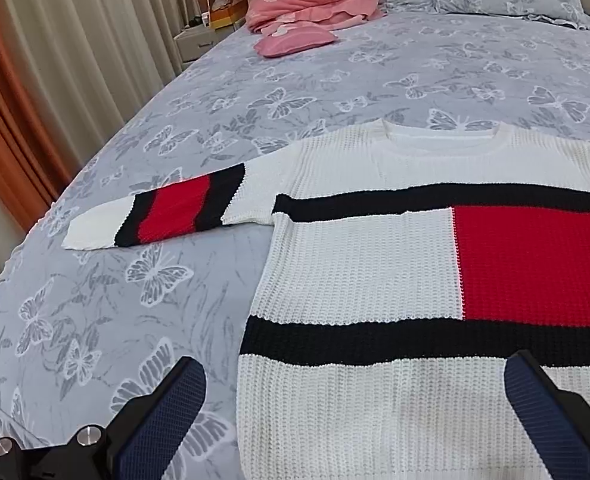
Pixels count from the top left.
Question: What depth does the camera see the spot at (102,56) at?
Answer: 55.6 inches.

Question: How far is the spot at (526,232) from where the picture was taken?
Answer: 14.2 inches.

Question: If I'm looking through this camera, how far away is the spot at (415,249)?
Answer: 15.3 inches.

Question: is the spot at (521,472) behind the spot at (192,145) depth-wise
Answer: No.

Question: In this image, which is closer: the spot at (126,24) or the spot at (163,290)?
Answer: The spot at (163,290).

